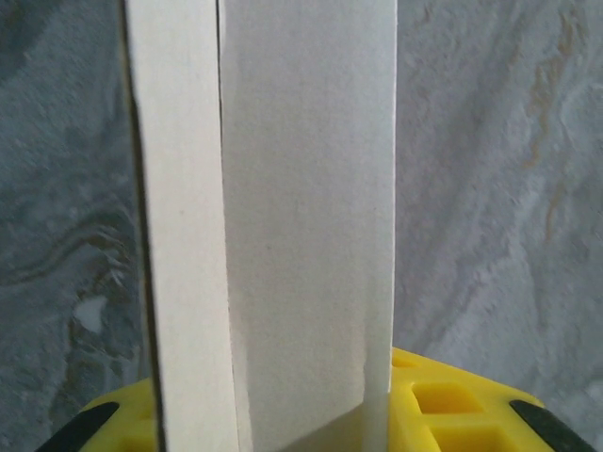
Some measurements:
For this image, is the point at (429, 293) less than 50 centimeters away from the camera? Yes
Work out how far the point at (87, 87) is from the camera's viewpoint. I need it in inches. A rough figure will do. Approx. 8 inches
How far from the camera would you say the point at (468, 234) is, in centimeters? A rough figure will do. Approx. 19 centimeters
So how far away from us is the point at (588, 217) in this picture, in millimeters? Approx. 183 millimeters
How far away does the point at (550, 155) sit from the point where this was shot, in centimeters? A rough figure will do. Approx. 18 centimeters
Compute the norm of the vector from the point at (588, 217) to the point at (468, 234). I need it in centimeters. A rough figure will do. Approx. 6 centimeters
